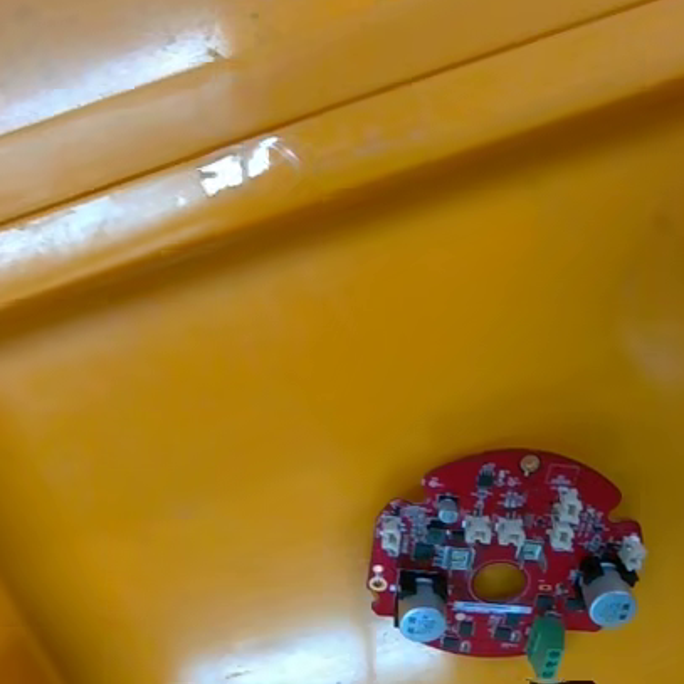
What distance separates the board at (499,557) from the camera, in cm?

About 22.6 centimetres.

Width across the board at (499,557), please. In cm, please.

About 8.8 centimetres.

